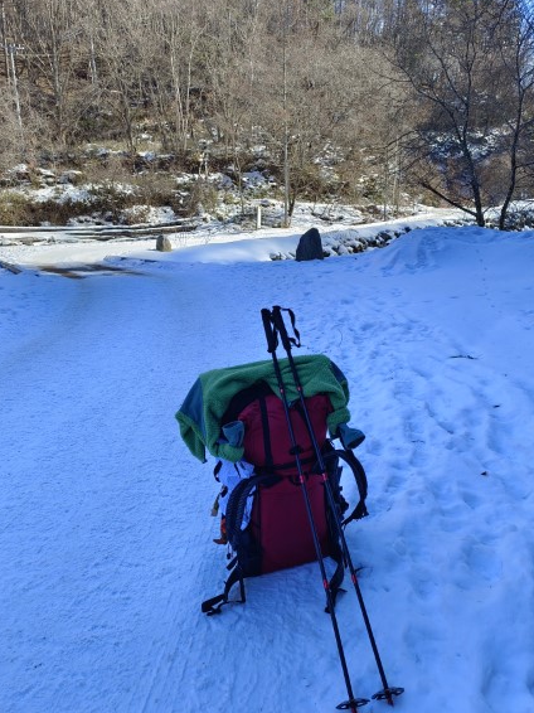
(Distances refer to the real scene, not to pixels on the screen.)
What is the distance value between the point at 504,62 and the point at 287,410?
15.2 meters

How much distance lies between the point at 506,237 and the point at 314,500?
11.8 m

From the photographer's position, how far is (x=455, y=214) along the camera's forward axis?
1312 inches

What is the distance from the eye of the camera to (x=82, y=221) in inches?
1204

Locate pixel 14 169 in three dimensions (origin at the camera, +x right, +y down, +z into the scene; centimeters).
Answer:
(-1524, -1127, 3227)

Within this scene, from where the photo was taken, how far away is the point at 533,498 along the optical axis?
3.36 m

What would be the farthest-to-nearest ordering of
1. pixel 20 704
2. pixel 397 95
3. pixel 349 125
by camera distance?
1. pixel 349 125
2. pixel 397 95
3. pixel 20 704

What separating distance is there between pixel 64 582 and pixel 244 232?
2430cm

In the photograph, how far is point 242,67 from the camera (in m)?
35.0

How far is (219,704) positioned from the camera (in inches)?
82.6

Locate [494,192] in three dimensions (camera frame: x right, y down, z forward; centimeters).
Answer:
(754, -543, 1748)

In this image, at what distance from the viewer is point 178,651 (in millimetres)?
2347

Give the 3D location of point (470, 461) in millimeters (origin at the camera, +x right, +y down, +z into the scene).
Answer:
(1497, 776, 3831)

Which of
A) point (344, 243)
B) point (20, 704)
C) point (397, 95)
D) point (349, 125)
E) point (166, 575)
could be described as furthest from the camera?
point (349, 125)

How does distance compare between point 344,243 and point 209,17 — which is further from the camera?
point 209,17

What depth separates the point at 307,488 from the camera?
101 inches

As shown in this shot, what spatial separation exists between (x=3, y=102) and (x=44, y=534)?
38.4m

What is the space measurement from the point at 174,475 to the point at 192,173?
117 feet

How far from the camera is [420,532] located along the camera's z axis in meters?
3.05

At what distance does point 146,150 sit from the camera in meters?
37.2

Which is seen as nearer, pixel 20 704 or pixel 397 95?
pixel 20 704

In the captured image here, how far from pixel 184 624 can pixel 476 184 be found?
15924mm

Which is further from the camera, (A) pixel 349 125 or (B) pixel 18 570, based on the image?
(A) pixel 349 125
